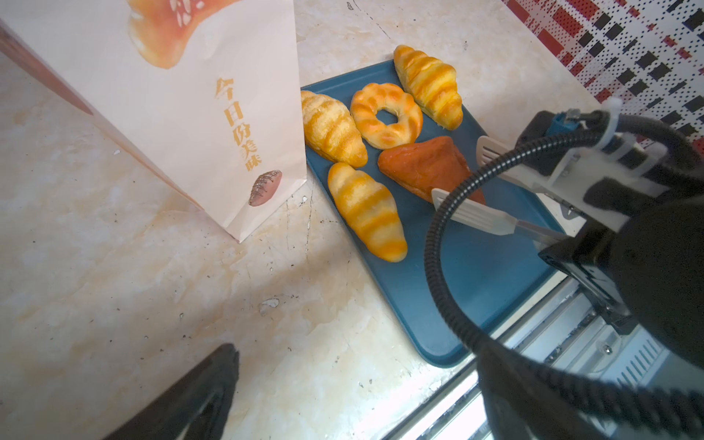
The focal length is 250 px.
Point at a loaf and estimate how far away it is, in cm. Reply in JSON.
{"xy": [365, 204], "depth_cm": 27.5}
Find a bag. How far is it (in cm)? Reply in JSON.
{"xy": [179, 74], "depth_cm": 11.8}
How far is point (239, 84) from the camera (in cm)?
15.0
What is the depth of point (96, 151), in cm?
28.4
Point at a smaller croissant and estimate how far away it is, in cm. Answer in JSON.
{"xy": [429, 77], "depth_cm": 35.6}
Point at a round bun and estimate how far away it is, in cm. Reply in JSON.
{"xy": [380, 96], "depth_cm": 35.3}
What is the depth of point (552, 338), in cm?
29.8
